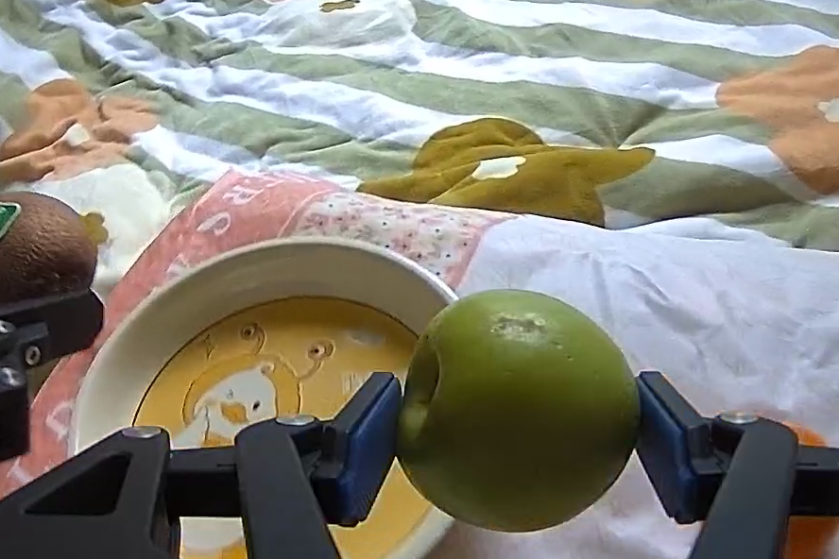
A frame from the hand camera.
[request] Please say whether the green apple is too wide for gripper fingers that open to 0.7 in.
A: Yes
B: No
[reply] A
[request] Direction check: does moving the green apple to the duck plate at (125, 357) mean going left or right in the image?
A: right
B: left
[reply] B
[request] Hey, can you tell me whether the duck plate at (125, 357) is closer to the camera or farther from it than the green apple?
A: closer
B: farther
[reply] B
